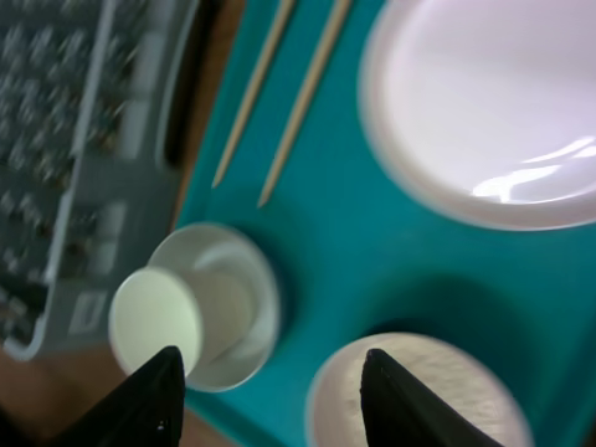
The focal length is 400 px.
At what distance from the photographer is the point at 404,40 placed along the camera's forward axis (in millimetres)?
269

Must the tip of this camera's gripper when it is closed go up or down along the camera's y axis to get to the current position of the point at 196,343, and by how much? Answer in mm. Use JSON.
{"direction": "down", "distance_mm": 37}

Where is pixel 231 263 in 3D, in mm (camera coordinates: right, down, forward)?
(-54, 32, 321)

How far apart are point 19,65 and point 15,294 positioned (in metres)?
0.259

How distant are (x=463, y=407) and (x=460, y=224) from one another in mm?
110

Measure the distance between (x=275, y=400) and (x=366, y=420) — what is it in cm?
24.7

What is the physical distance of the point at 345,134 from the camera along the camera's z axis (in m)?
0.296

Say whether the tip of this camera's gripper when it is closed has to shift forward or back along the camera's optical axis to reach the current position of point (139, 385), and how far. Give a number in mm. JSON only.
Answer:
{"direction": "back", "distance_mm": 24}

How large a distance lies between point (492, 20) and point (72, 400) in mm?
502

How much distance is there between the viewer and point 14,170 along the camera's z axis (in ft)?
1.400

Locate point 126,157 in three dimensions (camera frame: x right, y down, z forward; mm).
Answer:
(-133, -51, 302)

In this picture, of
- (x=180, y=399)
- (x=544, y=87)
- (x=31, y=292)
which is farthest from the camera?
(x=31, y=292)

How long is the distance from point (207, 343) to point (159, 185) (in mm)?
154

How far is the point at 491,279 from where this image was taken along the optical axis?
25.8 centimetres

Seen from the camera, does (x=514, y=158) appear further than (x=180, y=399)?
Yes

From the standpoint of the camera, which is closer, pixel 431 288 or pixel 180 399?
pixel 180 399

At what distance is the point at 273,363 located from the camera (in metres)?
0.316

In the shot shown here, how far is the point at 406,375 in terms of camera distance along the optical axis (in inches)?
3.10

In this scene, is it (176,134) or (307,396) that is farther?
(176,134)

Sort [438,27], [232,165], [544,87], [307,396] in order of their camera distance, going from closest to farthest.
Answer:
[544,87], [438,27], [307,396], [232,165]

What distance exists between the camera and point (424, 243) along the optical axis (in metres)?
0.274

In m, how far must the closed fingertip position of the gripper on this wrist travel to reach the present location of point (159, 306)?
0.174

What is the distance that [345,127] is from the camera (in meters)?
0.296

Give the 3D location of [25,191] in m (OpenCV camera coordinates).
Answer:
(-0.299, -0.035, 0.419)

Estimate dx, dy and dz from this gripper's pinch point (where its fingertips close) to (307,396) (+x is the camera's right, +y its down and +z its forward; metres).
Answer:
(0.013, 0.096, 0.210)

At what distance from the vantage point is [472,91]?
259 millimetres

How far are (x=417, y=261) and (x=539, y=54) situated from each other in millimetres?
143
